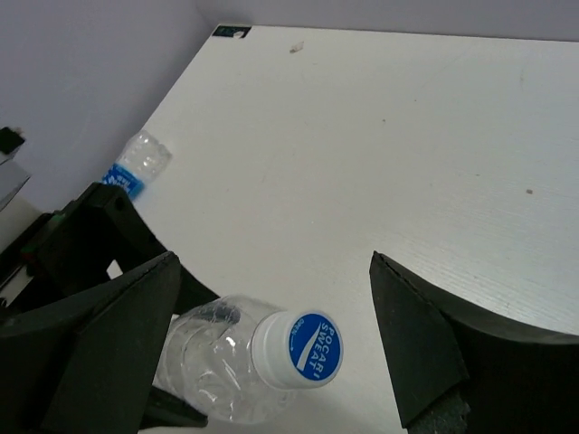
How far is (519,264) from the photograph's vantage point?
35.5 centimetres

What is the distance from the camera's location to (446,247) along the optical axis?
39.2cm

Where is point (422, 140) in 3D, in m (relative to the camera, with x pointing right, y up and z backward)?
(0.173, 0.107, -0.462)

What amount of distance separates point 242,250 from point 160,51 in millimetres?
534

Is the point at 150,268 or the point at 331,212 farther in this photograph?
the point at 331,212

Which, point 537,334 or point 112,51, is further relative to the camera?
point 112,51

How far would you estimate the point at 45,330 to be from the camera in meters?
0.071

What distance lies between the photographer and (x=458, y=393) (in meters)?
0.073

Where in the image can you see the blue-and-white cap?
(306, 349)

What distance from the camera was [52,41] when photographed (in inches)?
24.32

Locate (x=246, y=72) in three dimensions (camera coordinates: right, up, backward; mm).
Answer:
(-84, 290, -683)

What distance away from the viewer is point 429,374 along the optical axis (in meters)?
0.088

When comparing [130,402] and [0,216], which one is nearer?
[130,402]

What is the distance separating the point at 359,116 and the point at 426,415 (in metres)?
0.484

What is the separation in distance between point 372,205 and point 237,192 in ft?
0.710

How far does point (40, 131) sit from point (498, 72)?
0.760 meters

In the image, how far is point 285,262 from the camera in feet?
1.536

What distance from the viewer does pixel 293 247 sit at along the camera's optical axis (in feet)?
1.552
